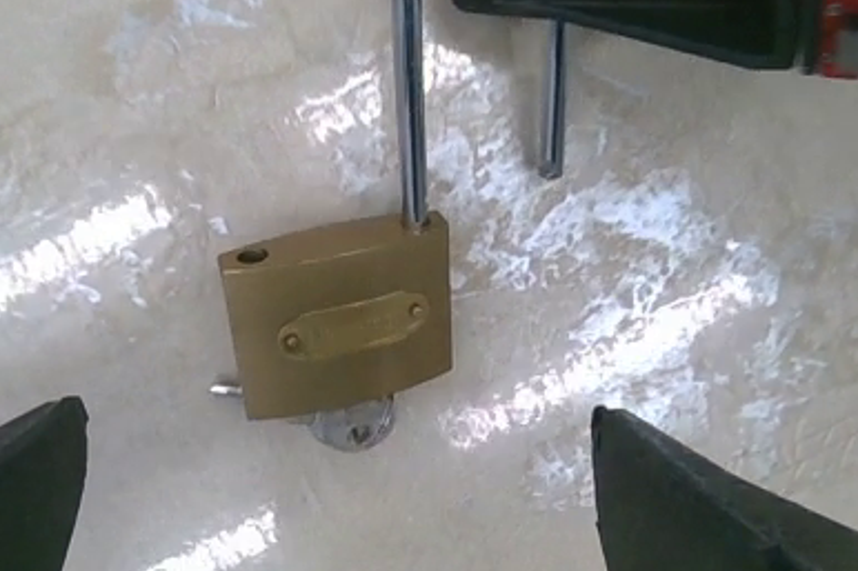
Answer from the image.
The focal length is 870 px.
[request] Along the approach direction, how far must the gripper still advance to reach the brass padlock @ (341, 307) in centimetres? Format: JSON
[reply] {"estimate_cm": 5.3}
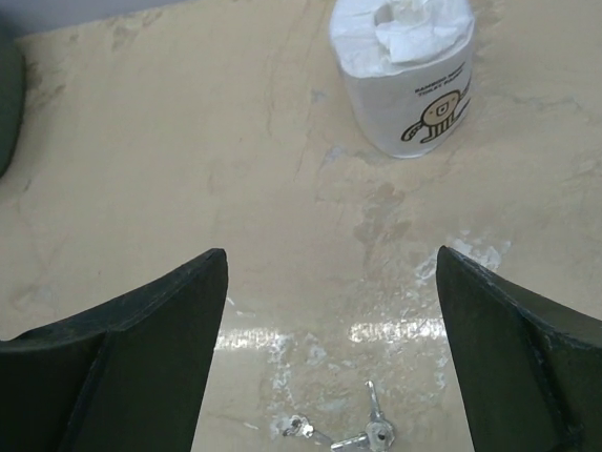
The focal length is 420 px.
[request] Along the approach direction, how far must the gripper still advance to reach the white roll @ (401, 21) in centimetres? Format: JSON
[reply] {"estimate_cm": 19.7}
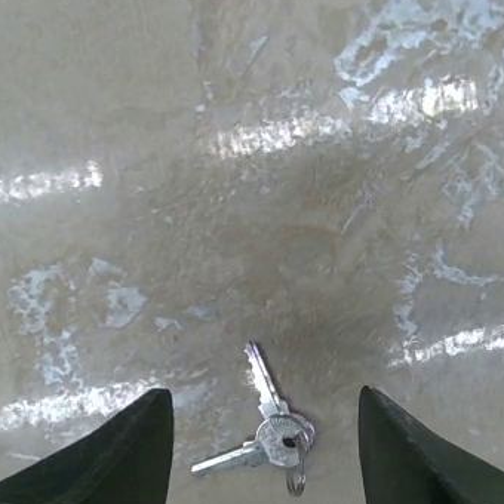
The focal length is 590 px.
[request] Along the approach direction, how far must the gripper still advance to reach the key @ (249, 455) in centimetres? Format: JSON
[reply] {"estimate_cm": 1.9}
